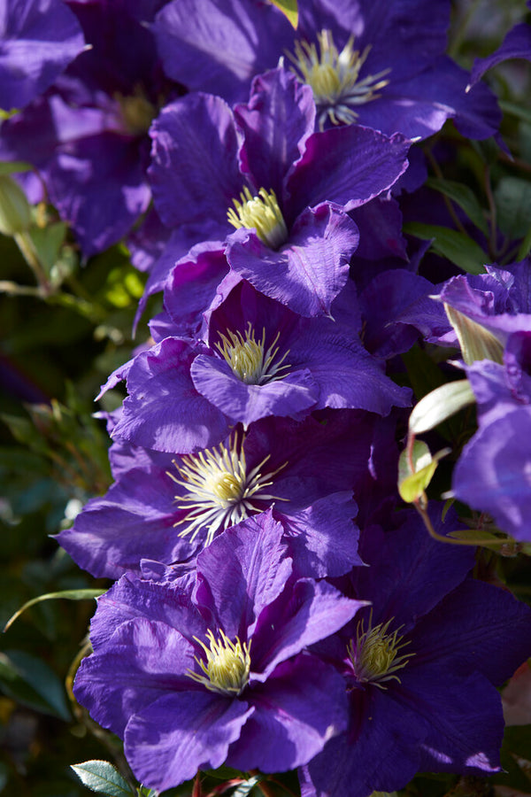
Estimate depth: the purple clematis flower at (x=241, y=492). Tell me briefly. Depth: 37.6 centimetres.
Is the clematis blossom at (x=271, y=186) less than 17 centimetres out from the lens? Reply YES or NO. NO.
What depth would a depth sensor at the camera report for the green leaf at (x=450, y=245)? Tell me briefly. Around 39.9 centimetres.
